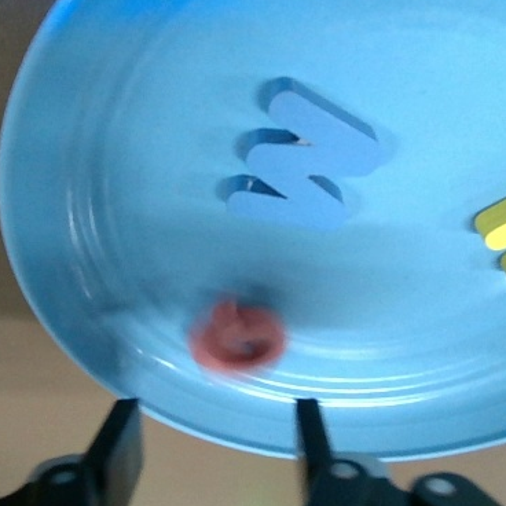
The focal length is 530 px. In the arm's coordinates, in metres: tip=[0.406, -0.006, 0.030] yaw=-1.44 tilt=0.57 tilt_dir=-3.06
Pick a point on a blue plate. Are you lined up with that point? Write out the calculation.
Blue plate: at (154, 21)
Going straight down, the gripper lands at: (220, 375)
Offset right in the picture ~ -0.009 m
Offset up in the picture ~ 0.112 m
Picture right, in the arm's axes = (cos(yaw), sin(yaw)) = (cos(-1.44), sin(-1.44)) = (0.130, -0.991)
Picture up, in the arm's axes = (-sin(yaw), cos(yaw)) = (0.991, 0.130)
Move = offset right * picture right + offset up * picture up = -0.009 * (0.130, -0.991) + 0.112 * (0.991, 0.130) = (0.110, 0.023) m
New position = tip + move = (0.406, -0.006) + (0.110, 0.023) = (0.516, 0.017) m
Distance to move = sqrt(0.110**2 + 0.023**2) = 0.112 m
Lined up (within 0.02 m)? 0.112 >= 0.02, so no
